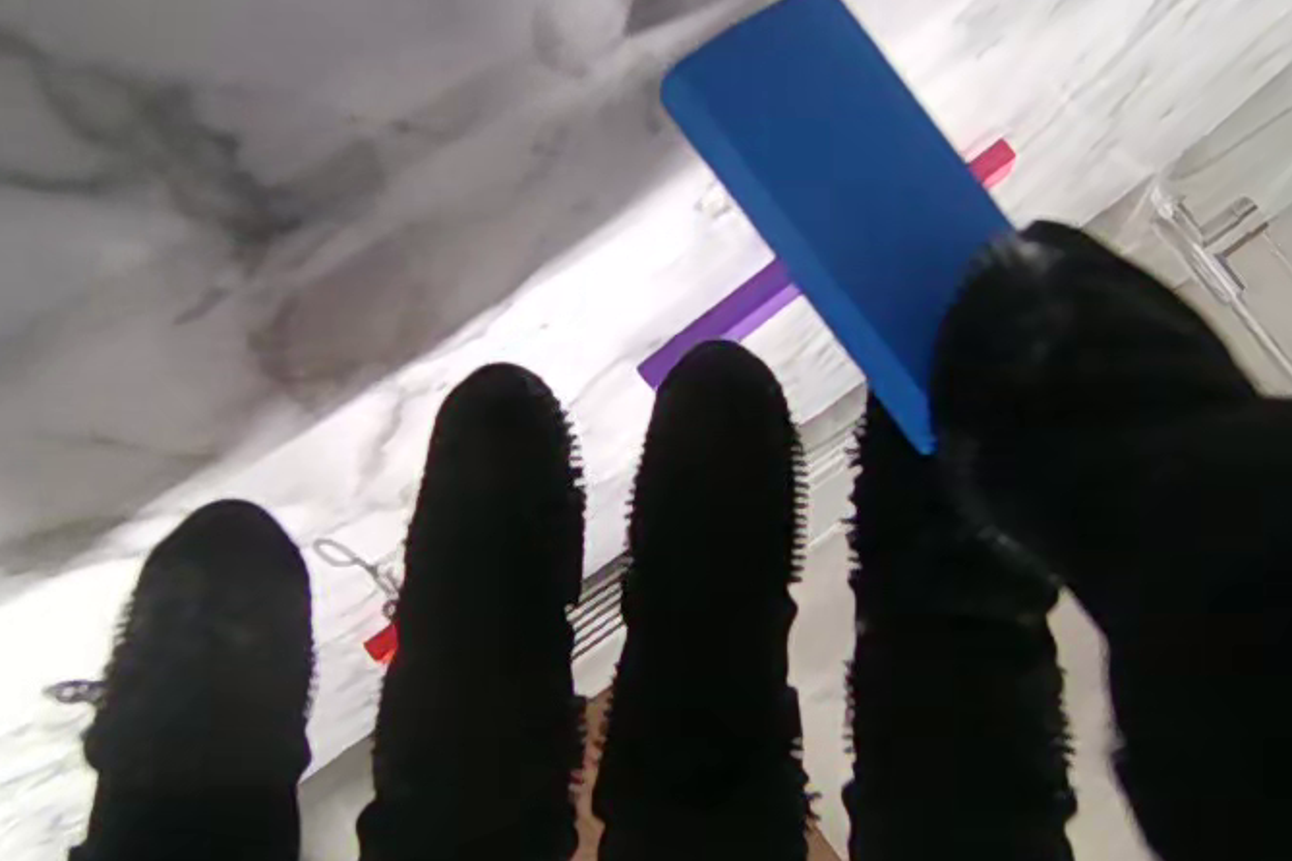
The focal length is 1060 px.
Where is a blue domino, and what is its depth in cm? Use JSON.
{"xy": [788, 97], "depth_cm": 9.8}
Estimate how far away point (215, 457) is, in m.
0.127
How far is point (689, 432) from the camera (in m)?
0.104
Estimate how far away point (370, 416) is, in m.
0.150
